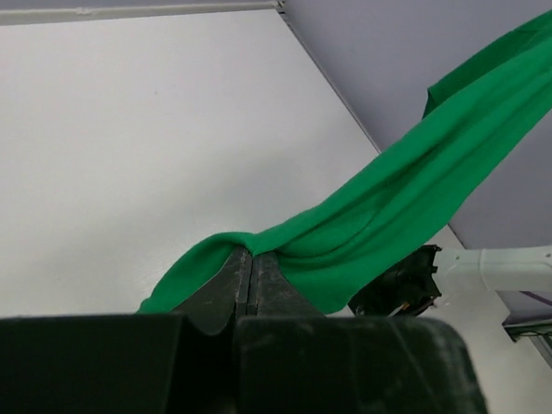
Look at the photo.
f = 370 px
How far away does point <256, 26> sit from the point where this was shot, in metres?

I'd estimate 0.882 m.

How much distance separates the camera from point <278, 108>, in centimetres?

About 79.8 cm from the camera.

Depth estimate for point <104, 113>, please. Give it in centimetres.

Maybe 61.3 cm.

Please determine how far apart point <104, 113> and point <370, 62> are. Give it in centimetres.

I get 64.3 cm.

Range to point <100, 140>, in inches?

It's about 23.2 in away.

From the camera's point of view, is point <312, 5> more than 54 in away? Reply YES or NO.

NO

